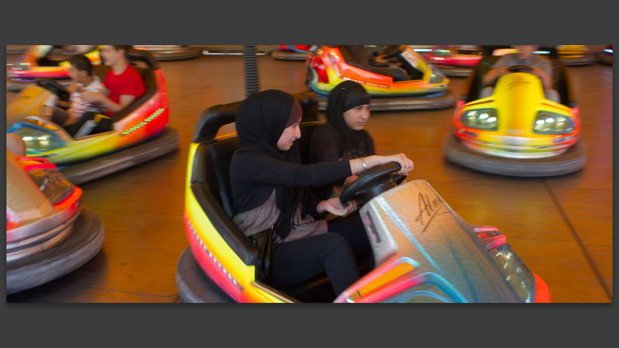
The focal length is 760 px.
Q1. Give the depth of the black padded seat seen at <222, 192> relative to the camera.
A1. The z-distance from the camera to the black padded seat seen at <222, 192> is 3.19 m.

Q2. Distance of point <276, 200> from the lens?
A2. Point <276, 200> appears at a camera distance of 3.04 m.

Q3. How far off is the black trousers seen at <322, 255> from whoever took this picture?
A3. The range from the camera to the black trousers seen at <322, 255> is 2.90 m.

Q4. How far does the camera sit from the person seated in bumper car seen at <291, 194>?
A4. From where the picture was taken, the person seated in bumper car seen at <291, 194> is about 3.08 m away.

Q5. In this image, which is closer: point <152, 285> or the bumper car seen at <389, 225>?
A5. The nearer to the camera, of point <152, 285> and the bumper car seen at <389, 225>, is the bumper car seen at <389, 225>.

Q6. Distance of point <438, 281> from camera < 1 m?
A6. No

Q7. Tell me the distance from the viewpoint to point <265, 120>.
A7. Point <265, 120> is at a depth of 2.88 m.

